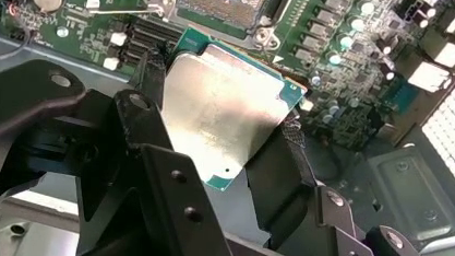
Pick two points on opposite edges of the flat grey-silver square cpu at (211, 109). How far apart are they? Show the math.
True span ~ 4.0 cm
Edge pixels: (163, 82), (265, 140)
Span in pixels = sqrt((265 - 163)**2 + (140 - 82)**2) = 117 px
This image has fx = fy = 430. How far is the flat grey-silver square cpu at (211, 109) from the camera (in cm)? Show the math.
Depth = focal length * true span / span in pixels = 430 * 4.0 / 117 = 14.7 cm
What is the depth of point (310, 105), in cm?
32.3
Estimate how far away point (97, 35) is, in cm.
31.5
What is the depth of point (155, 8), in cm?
29.6
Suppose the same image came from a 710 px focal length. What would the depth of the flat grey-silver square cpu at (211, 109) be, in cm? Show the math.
Depth = focal length * true span / span in pixels = 710 * 4.0 / 117 = 24.3 cm
